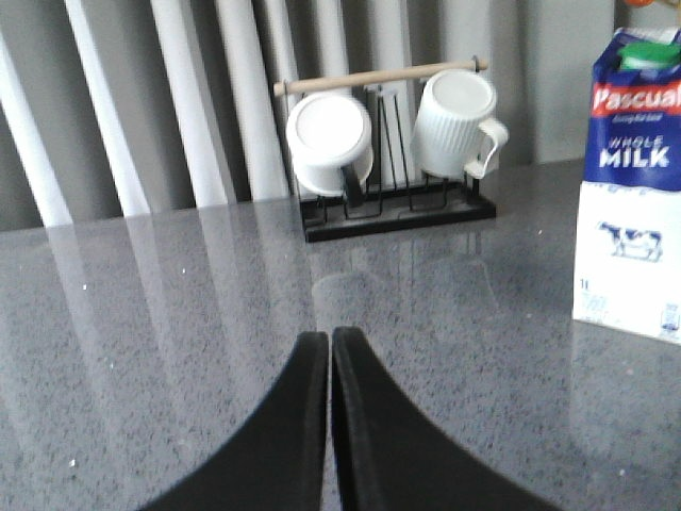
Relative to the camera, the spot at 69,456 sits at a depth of 31.4 centimeters.
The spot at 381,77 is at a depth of 60.3 centimeters.
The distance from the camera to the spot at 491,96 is 54.9 centimeters.
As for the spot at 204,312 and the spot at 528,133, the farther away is the spot at 528,133.
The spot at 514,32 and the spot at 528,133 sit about 15.3 centimeters from each other.
